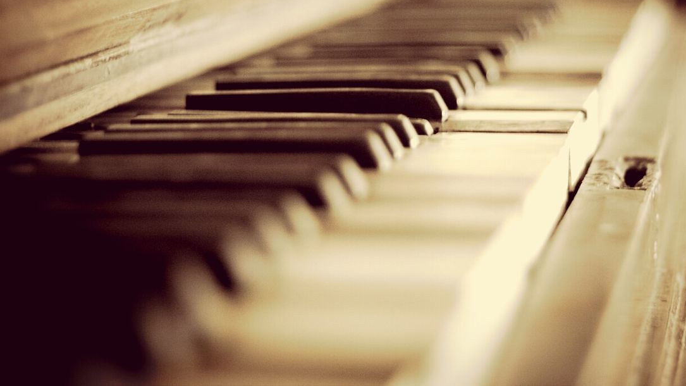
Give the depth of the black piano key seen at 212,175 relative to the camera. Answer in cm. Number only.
33.9
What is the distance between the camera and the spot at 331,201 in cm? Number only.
33.0
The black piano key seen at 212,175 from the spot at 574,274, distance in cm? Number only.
9.6
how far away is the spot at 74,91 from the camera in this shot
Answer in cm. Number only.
39.8
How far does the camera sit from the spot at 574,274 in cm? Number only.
31.6
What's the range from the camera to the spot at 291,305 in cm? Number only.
28.4
